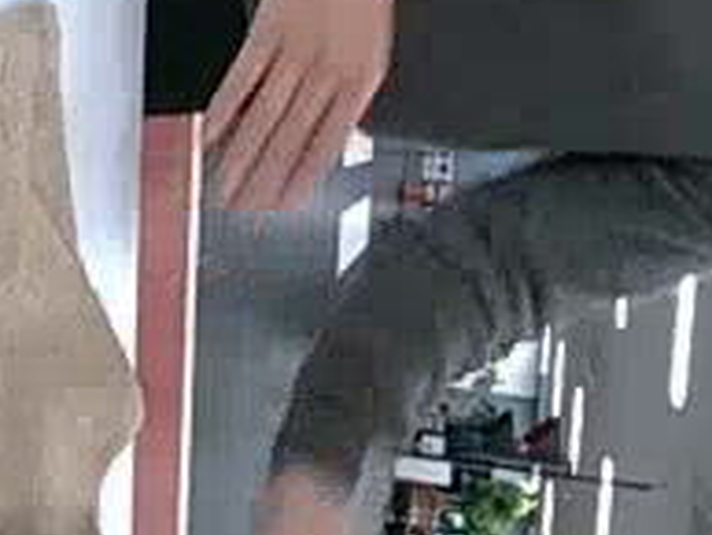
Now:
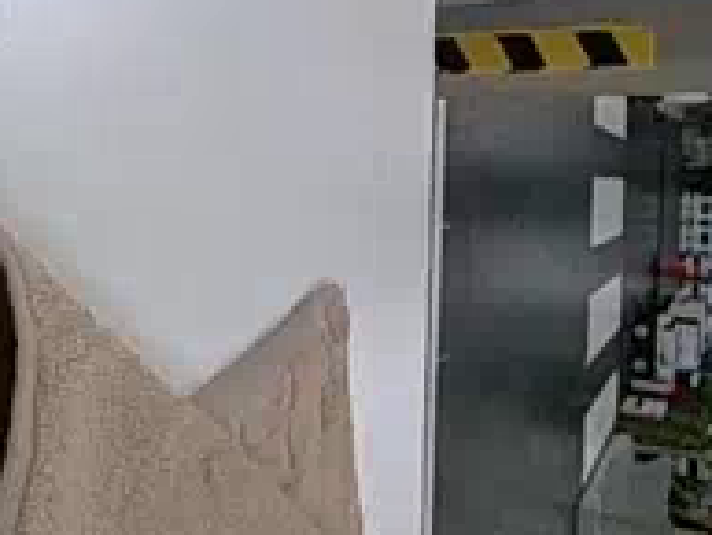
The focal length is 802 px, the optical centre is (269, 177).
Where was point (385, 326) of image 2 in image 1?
[101, 69]
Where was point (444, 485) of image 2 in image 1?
[203, 382]
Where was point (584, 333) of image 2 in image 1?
[336, 250]
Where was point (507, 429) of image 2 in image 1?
[263, 333]
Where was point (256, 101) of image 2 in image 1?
out of view
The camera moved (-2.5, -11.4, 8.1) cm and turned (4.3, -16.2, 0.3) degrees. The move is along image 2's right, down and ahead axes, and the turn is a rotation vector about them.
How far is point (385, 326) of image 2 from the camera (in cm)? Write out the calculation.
Same point in image 1: (101, 69)
Lens distortion: small
With the camera's turn undone = (101, 69) rotated by (-4.3, 16.2, -0.3) degrees = (330, 132)
Parallax in y = 132 - 326 = -194 px
Pixels from centre = 132 - 177 = -45 px
Depth = (focal length · move down - pixels from centre · move ahead) / parallax = (802 · (-11.4) - (-45) · 8.1) / (-194) = (-9142.8 - (-364.5)) / (-194) = -8778.3 / (-194) = 45.2 cm
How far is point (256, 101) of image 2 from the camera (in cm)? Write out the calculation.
Same point in image 1: out of view, so can't triangulate
Depth ≈ 32.6 cm
